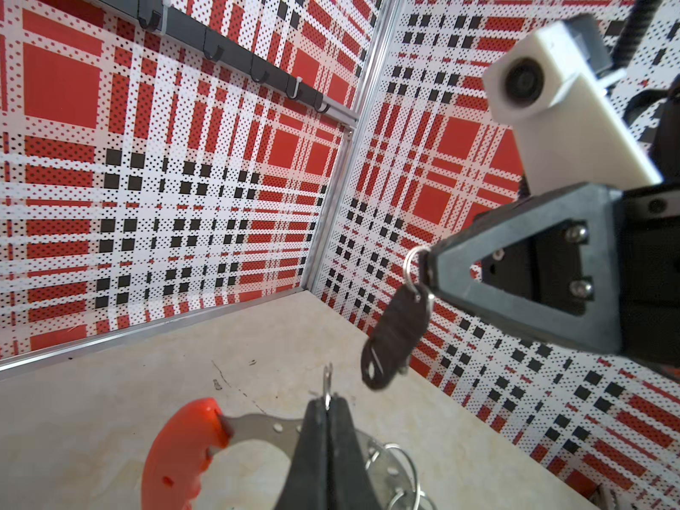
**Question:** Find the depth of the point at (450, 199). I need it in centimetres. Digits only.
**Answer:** 64.7

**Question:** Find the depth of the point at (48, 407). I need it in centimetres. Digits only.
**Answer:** 33.7

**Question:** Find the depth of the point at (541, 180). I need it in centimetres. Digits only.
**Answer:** 16.5

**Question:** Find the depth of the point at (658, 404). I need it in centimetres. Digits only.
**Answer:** 49.8

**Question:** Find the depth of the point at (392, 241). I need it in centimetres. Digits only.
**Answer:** 73.3

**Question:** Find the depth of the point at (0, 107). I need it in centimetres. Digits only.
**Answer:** 29.4

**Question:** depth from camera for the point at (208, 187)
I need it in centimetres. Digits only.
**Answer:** 52.8

